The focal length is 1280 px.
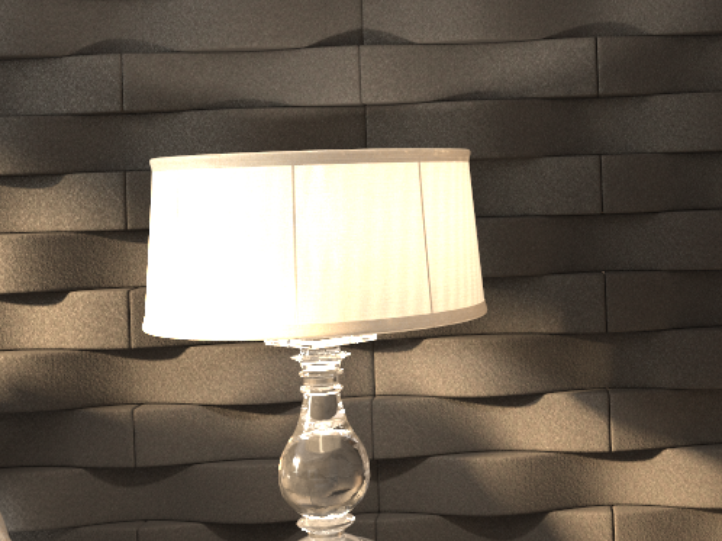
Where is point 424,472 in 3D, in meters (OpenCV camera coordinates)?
(0.11, 0.34, 2.20)

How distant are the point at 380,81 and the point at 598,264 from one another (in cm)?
48

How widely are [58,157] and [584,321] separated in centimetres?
93

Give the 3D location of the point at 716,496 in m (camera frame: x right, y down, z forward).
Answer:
(0.59, 0.38, 2.10)

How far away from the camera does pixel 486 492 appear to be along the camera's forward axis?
7.08 ft

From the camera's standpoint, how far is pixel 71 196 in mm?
2252

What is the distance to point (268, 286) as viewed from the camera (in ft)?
5.18

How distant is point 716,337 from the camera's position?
6.83 ft

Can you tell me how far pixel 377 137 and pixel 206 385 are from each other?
1.66 feet

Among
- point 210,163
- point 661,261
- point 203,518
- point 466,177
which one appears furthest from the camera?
point 203,518

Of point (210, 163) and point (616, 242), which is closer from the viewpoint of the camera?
point (210, 163)

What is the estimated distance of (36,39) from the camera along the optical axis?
2.23 metres

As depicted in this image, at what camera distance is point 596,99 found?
2.13 metres

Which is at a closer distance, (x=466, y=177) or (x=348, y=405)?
(x=466, y=177)

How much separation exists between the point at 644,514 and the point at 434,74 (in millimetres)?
820

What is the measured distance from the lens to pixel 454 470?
218cm

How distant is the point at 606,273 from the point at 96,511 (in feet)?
3.14

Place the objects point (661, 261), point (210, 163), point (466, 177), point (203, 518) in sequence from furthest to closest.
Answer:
point (203, 518) → point (661, 261) → point (466, 177) → point (210, 163)

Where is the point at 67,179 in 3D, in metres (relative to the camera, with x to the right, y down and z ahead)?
(-0.49, -0.16, 2.25)

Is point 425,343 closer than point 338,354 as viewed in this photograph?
No

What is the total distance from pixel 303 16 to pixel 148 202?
1.33 feet

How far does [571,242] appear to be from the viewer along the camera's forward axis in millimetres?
2146

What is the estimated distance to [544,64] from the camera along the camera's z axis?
211 centimetres
